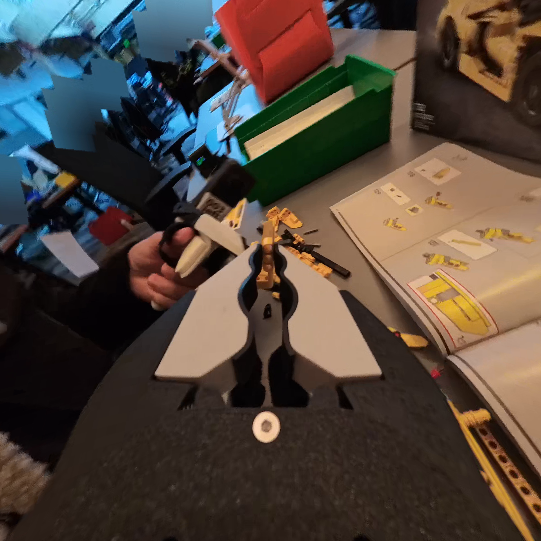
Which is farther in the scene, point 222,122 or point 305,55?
point 222,122

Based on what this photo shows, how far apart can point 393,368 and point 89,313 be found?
1.413 feet

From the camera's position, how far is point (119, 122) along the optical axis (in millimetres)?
2724

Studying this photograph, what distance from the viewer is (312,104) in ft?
1.678

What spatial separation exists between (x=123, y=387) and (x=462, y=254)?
0.951 feet

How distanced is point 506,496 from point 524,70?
0.363 meters

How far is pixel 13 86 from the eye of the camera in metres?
4.367

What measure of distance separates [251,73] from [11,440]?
99.1cm

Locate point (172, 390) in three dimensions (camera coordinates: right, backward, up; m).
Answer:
(-0.026, -0.060, -0.032)

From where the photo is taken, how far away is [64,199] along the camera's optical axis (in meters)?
2.991

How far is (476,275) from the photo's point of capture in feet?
0.676

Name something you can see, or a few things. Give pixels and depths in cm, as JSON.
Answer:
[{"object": "red bin", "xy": [275, 44], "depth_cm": 70.6}, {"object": "green bin", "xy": [316, 152], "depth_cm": 40.1}, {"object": "open instruction booklet", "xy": [439, 249], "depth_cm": 24.8}]

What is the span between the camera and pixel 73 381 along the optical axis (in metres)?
0.257

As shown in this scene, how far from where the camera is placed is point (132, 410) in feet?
0.184

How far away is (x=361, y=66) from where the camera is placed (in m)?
0.421

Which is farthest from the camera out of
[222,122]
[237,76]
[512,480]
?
[222,122]

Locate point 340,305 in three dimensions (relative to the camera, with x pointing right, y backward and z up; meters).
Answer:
(0.027, -0.088, -0.013)

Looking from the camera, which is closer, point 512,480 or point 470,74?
point 512,480
